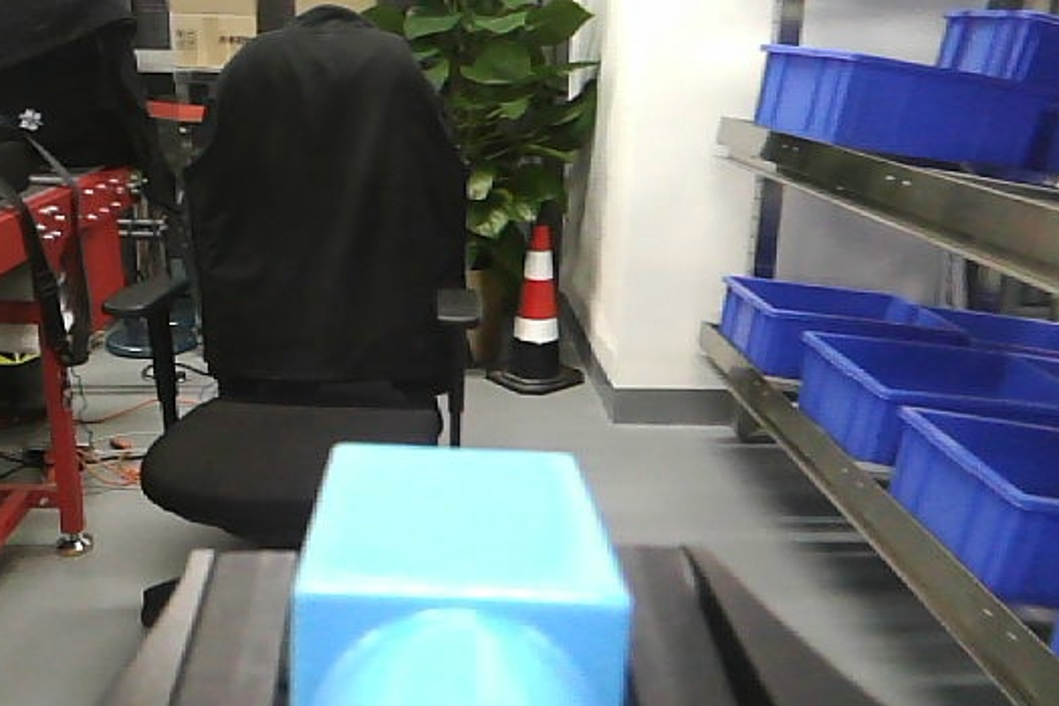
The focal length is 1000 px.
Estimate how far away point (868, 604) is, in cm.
219.5
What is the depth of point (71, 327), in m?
2.054
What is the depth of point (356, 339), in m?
1.801
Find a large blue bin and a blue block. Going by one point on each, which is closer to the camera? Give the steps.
Large blue bin: at (993, 485), depth ≈ 143.6 cm
Blue block: at (464, 604), depth ≈ 8.1 cm
Compare the depths: 8.1 < 143.6
Answer: blue block
